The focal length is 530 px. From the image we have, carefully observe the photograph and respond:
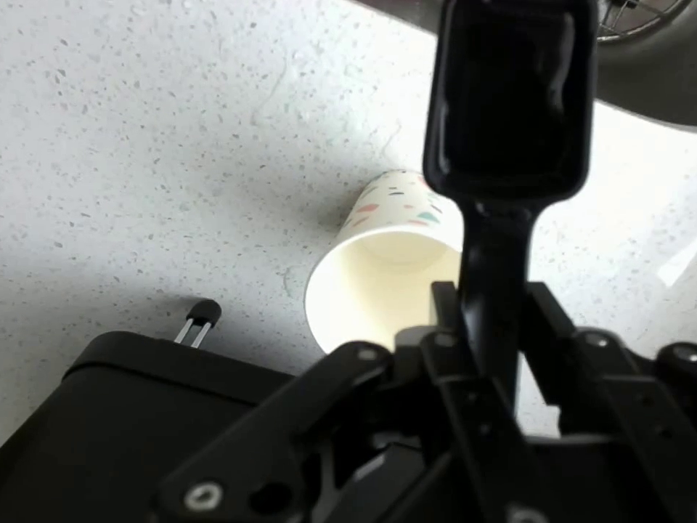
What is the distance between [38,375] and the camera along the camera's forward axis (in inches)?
17.56

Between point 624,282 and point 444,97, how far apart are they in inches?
11.18

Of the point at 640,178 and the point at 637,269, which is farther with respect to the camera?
the point at 637,269

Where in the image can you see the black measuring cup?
[510, 109]

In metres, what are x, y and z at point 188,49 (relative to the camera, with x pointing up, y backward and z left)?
(0.119, -0.308, 0.089)

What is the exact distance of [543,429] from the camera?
426 millimetres

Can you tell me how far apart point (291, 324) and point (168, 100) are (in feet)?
0.566

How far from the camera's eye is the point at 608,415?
98 millimetres

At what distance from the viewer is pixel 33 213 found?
37.2cm

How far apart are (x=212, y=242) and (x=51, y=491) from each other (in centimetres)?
17.3

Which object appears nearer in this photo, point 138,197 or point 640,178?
point 640,178

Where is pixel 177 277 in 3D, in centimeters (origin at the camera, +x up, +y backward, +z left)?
(-1.1, -38.7, 12.0)

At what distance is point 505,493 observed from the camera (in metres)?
0.072

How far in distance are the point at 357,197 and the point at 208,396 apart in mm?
149

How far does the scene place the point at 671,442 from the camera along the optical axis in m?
0.082

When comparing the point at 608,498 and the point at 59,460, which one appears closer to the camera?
the point at 608,498

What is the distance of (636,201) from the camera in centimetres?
32.8

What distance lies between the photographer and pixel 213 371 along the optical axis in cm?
32.8
